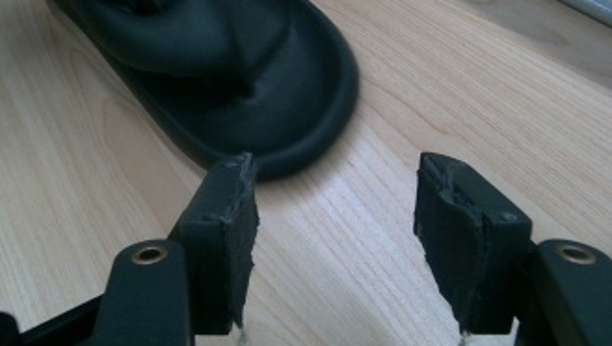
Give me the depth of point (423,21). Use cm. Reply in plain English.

Around 24.3 centimeters.

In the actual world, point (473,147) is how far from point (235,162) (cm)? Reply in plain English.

The distance is about 14.0 centimeters.

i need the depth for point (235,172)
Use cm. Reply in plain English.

It's about 9.3 centimeters away.

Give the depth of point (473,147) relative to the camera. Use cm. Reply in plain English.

I'd estimate 19.7 centimeters.

